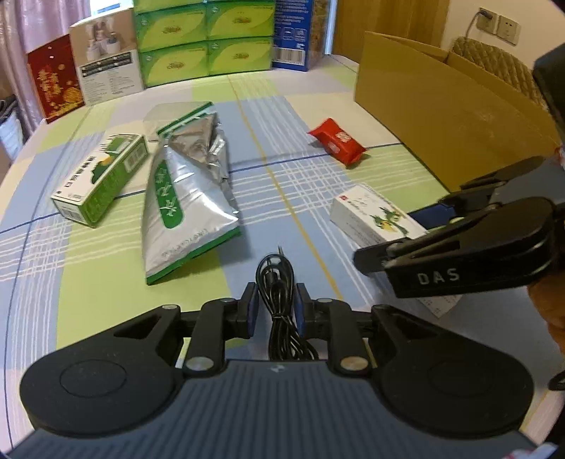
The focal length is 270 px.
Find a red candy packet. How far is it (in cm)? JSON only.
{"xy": [337, 141], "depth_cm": 27.5}
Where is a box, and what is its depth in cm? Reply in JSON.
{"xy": [374, 215], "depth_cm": 19.4}
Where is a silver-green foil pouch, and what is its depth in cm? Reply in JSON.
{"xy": [184, 198], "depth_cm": 18.7}
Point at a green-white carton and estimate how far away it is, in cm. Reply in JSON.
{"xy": [99, 180], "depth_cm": 20.6}
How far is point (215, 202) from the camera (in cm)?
18.5
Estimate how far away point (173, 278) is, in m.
0.18
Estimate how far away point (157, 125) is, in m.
0.29
